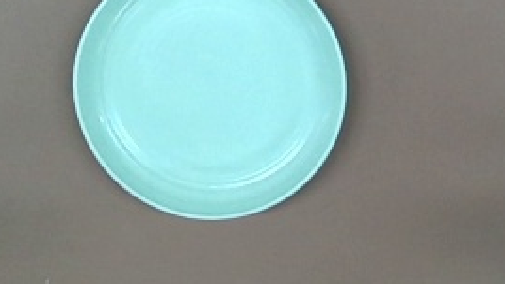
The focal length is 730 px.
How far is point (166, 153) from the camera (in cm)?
55.9
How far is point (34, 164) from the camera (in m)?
0.570
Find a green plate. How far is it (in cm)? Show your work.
Location: (210, 72)
Opposite edges: (74, 86), (345, 86)
Apparent span = 345 - 74 = 271 px
True span ~ 19.9 cm
Distance from the camera = focal length * true span / apparent span = 730 * 19.9 / 271 = 53.6 cm
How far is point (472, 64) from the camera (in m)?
0.549
